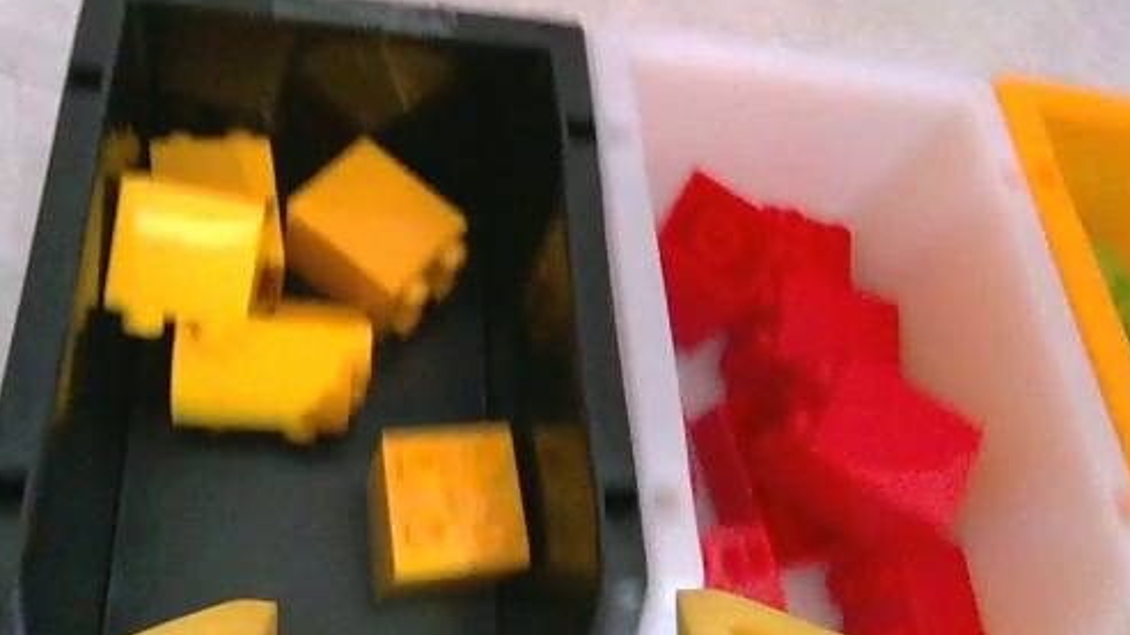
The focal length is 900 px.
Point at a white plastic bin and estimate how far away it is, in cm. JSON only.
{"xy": [901, 157], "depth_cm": 26.5}
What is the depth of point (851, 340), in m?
0.258
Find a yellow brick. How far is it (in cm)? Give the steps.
Position in the image: (184, 248)
Edges: (113, 251), (253, 272)
Size in pixels = sqrt((253 - 113)**2 + (272 - 251)**2) = 142 px
Actual size ~ 3.0 cm
Distance = focal length * actual size / size in pixels = 900 * 3.0 / 142 = 19.0 cm
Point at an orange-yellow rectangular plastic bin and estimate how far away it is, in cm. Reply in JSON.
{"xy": [1115, 166], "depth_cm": 27.4}
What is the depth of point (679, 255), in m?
0.248
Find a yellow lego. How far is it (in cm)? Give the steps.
Position in the image: (377, 241)
Edges: (306, 184), (443, 294)
Size in pixels = sqrt((443 - 306)**2 + (294 - 184)**2) = 176 px
Actual size ~ 4.9 cm
Distance = focal length * actual size / size in pixels = 900 * 4.9 / 176 = 25.1 cm
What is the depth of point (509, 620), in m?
0.223
